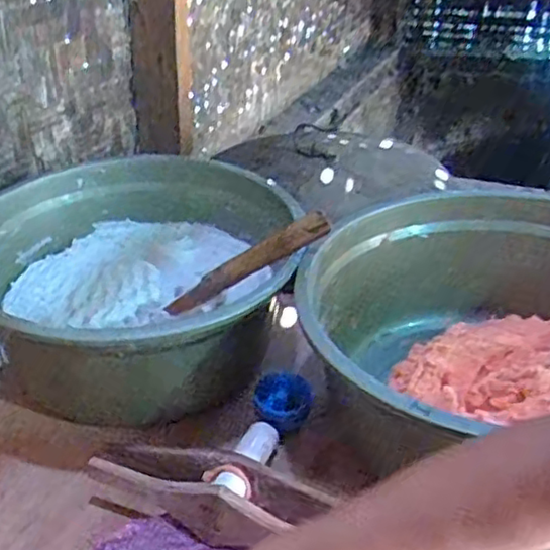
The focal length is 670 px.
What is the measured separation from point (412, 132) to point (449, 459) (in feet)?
6.68

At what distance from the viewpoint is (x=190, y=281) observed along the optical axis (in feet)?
2.85

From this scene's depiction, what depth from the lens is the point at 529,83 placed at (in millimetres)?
2196

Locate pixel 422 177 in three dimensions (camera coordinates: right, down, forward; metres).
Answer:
(0.238, -0.158, 1.146)

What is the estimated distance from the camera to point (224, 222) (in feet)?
3.29

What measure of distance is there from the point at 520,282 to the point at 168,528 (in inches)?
20.36

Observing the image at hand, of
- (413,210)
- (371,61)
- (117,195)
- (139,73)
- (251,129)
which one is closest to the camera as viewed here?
(413,210)

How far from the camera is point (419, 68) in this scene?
221.3 cm

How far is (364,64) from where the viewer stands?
85.54 inches

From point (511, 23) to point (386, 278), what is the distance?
155.8cm

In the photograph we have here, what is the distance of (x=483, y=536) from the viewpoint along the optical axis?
0.44m

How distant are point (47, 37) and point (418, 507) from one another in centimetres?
86.6

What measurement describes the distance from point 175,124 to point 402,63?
1158mm

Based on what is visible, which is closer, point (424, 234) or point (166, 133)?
point (424, 234)

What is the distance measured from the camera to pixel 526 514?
0.44 metres

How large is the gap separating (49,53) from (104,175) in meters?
0.22

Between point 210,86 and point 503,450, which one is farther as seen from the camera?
point 210,86

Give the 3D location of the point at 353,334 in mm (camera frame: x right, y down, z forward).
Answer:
(99, 77, 871)

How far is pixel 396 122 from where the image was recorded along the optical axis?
7.633 ft

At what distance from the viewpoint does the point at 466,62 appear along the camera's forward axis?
2176 millimetres

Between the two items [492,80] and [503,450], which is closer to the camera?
[503,450]

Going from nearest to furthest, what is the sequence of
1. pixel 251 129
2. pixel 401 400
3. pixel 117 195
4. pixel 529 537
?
pixel 529 537 < pixel 401 400 < pixel 117 195 < pixel 251 129

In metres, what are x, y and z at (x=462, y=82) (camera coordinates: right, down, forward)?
(0.579, -0.597, 2.217)
